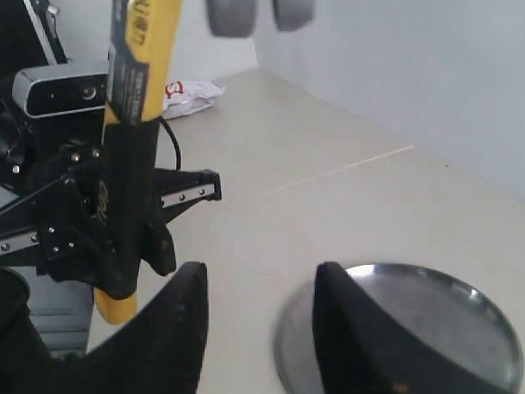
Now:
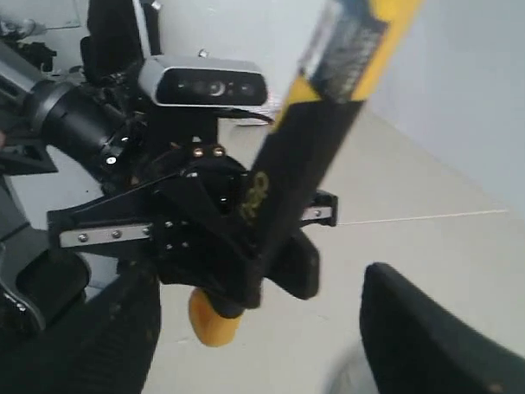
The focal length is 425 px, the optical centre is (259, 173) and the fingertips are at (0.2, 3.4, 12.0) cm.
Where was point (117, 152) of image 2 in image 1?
[19, 161]
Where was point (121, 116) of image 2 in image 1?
[15, 125]
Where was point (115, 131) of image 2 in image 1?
[13, 139]
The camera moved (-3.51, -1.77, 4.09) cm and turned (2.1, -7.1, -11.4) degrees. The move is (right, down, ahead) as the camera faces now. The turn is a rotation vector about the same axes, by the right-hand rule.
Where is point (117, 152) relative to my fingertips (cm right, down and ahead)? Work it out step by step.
Same point in image 1: (19, 161)
Lens distortion: small, but the parallax is too slight for a reliable depth
Depth ≈ 34.1 cm
Right of the camera = (x - centre x) × depth / focal length = (117 - 259) × 34.1 / 425 = -11.4 cm
Down from the camera = (y - centre y) × depth / focal length = (152 - 173) × 34.1 / 425 = -1.7 cm
Offset = (right, down, depth) - fingertips = (-11.4, -1.7, 34.1) - (0.2, 3.4, 12.0) = (-11.6, -5.1, 22.1) cm
Between the fingers? no
